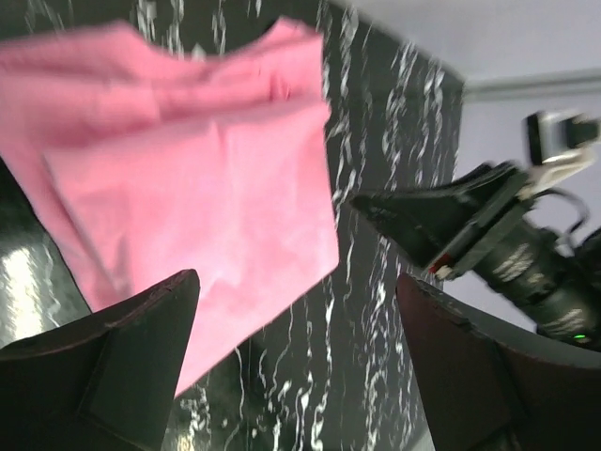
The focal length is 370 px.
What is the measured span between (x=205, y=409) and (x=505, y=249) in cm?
28.3

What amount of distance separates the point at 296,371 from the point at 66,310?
260 mm

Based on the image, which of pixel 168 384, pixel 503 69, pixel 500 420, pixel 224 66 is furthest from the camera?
pixel 503 69

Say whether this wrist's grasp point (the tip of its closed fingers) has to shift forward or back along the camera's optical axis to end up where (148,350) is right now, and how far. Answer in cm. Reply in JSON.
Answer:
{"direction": "back", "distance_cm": 5.2}

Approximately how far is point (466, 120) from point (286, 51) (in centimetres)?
51.8

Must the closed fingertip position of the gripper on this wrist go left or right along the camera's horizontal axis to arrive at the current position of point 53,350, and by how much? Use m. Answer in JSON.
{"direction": "left", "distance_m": 0.041}

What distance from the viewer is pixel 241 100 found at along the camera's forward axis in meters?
0.29

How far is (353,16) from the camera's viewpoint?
0.40 m

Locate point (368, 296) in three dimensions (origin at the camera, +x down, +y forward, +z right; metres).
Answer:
(0.095, 0.516, 0.094)

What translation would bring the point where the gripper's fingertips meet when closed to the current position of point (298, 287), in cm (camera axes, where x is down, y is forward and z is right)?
(3.7, 19.8, -0.2)

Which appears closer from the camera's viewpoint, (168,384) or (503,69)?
(168,384)

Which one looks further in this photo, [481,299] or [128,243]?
[481,299]

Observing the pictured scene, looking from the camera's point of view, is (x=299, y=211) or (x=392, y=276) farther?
(x=392, y=276)

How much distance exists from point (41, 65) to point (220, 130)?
10.0 centimetres

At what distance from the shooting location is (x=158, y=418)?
0.10 metres

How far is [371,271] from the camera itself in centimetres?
51.0

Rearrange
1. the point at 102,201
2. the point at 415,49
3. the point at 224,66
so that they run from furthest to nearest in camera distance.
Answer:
the point at 415,49, the point at 224,66, the point at 102,201

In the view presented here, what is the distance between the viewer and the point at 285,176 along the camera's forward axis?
12.26 inches

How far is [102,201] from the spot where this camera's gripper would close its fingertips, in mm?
120

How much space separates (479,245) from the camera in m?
0.26

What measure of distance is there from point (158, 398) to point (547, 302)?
10.84 inches

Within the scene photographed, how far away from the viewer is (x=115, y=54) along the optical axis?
0.22 meters

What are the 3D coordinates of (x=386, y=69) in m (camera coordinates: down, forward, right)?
(-0.204, 0.464, 0.107)

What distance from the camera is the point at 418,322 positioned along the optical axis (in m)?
0.12

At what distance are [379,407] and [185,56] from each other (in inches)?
22.65

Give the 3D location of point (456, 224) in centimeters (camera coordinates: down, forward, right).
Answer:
(-0.4, 27.1, 11.5)

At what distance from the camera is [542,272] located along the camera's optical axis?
266 millimetres
